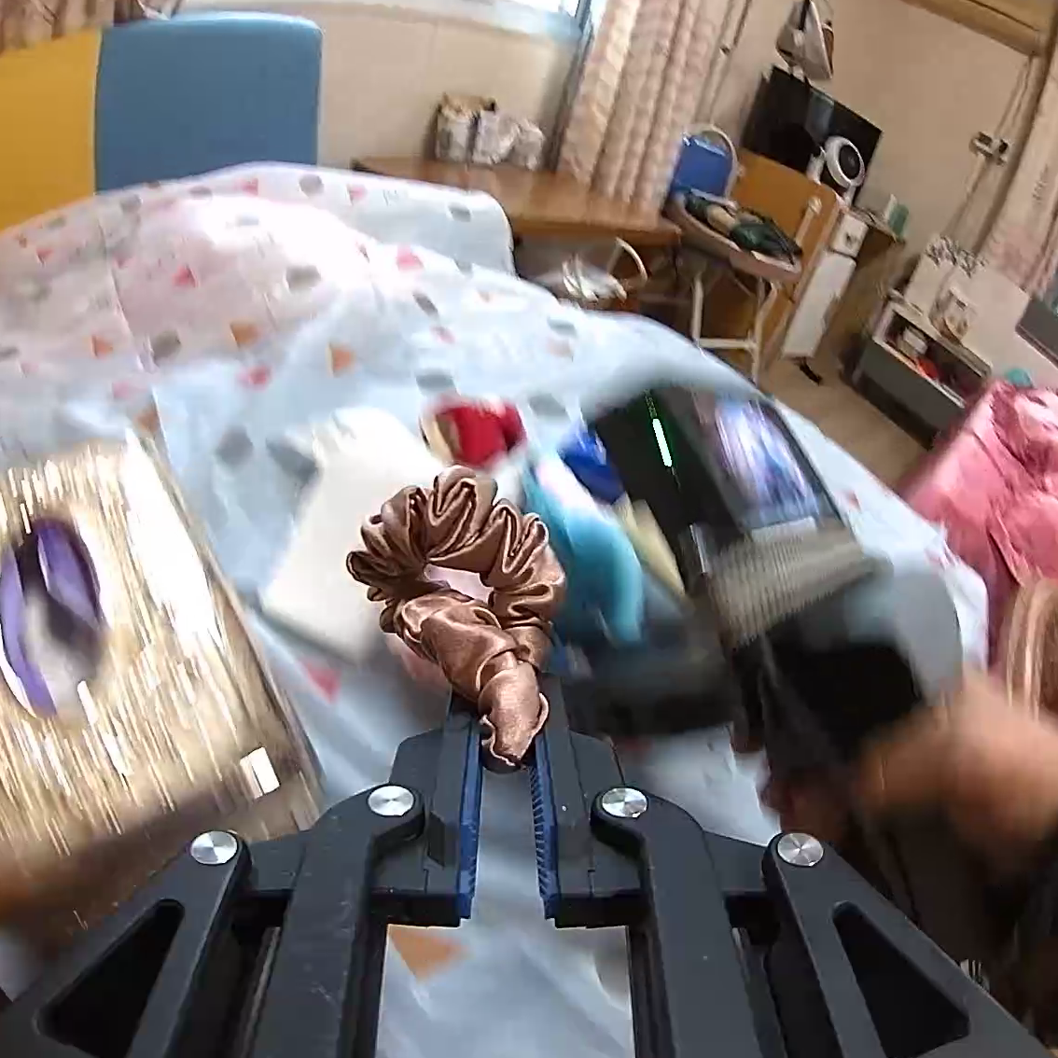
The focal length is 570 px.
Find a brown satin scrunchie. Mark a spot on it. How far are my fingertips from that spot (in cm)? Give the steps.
Where the fingertips would meet: pixel (499, 687), depth ≈ 13.1 cm
Brown satin scrunchie: pixel (487, 649), depth ≈ 10.8 cm
Ahead = object depth − fingertip depth = 10.8 − 13.1 = -2.3 cm
Right of the fingertips ≈ -0.2 cm
Down from the fingertips ≈ -1.3 cm
Total distance = √(ahead² + right² + down²) = √((-2.3)² + (-0.2)² + (-1.3)²) = 2.6 cm
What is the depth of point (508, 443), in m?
0.376
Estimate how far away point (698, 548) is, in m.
0.143
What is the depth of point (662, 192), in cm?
141.3
